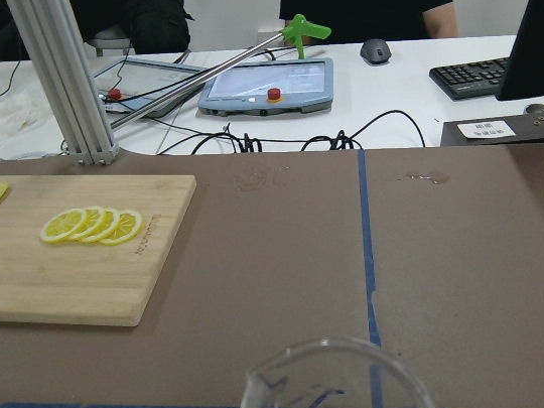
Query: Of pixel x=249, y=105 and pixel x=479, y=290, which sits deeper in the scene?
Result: pixel x=249, y=105
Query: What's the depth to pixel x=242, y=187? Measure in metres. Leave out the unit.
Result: 0.642
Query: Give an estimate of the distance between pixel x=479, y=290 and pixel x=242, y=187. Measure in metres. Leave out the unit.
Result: 0.325
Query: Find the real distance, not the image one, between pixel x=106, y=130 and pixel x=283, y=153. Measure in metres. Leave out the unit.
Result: 0.260
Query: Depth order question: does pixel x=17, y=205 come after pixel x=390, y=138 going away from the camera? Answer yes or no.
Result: No.
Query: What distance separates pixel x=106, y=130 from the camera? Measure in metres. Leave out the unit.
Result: 0.687
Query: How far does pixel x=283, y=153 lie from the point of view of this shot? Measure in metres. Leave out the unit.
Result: 0.697
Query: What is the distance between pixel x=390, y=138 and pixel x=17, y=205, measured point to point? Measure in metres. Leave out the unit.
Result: 0.632
